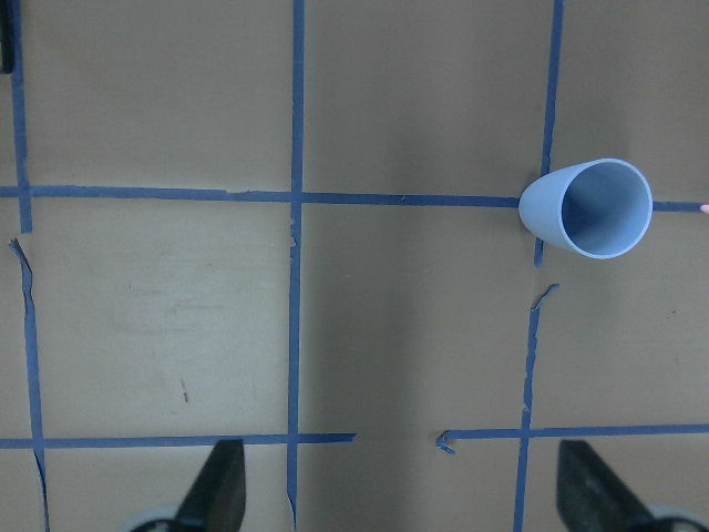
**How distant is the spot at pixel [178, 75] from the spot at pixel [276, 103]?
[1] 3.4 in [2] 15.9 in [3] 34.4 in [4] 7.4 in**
1

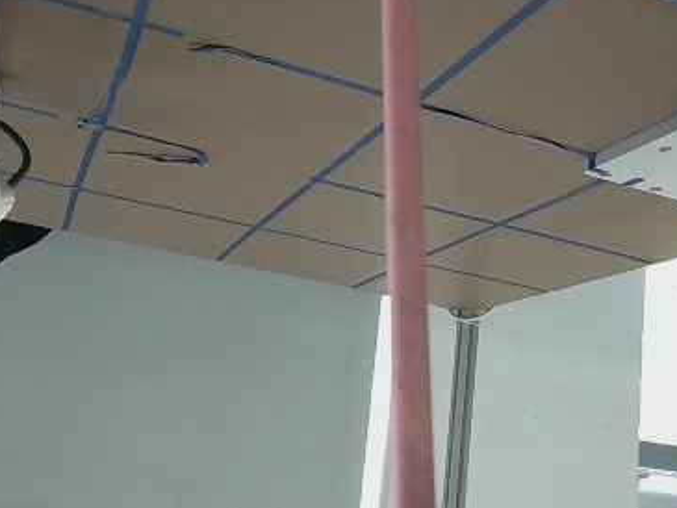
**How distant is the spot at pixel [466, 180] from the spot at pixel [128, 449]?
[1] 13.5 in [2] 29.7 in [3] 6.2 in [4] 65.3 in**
4

